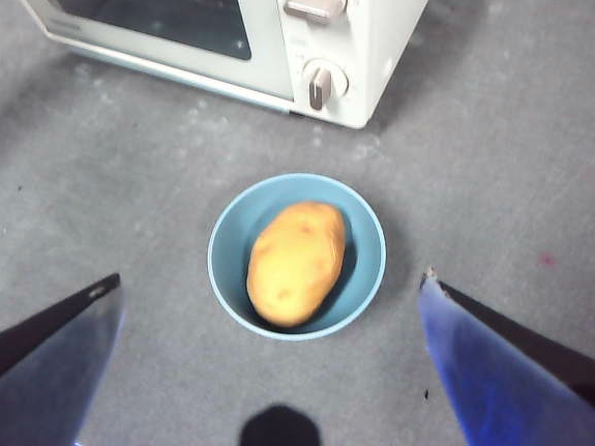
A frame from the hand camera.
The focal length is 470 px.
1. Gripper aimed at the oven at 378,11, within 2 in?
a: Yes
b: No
b: No
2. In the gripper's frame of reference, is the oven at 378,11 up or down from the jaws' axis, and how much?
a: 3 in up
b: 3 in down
a: 3 in up
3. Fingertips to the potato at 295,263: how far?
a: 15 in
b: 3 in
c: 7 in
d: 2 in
c: 7 in
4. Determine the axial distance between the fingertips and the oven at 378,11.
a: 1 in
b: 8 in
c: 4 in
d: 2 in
b: 8 in
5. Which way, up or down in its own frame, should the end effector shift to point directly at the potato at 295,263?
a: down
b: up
a: down
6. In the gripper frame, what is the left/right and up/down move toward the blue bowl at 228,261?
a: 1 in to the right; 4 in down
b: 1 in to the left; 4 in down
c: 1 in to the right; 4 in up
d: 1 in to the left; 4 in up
b: 1 in to the left; 4 in down
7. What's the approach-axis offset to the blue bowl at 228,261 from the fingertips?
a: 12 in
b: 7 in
b: 7 in
